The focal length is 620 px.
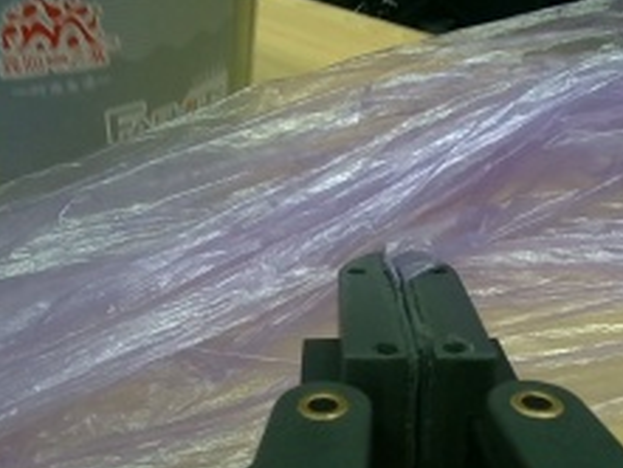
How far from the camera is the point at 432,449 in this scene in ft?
0.255

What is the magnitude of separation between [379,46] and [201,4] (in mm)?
225

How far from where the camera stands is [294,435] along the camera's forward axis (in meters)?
0.065

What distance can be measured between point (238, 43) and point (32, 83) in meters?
0.078

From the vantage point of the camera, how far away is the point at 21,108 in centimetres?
20.3

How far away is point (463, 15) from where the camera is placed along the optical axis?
1.895m

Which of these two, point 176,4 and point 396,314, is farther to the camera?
point 176,4

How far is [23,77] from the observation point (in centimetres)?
19.8

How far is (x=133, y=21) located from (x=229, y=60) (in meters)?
0.046

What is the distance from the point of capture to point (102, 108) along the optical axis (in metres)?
0.213

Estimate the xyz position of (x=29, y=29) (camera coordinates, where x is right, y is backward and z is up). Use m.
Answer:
(-0.084, -0.189, 0.061)

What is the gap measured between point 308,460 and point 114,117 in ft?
0.592

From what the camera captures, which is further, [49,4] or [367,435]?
[49,4]

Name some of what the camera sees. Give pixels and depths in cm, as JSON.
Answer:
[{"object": "red emblem", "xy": [49, 35], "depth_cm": 19.3}]

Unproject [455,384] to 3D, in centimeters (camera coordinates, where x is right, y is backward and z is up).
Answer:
(1.8, -7.6, -1.9)

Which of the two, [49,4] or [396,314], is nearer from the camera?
[396,314]

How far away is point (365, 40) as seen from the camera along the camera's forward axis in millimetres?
426

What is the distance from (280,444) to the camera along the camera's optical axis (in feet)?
0.210
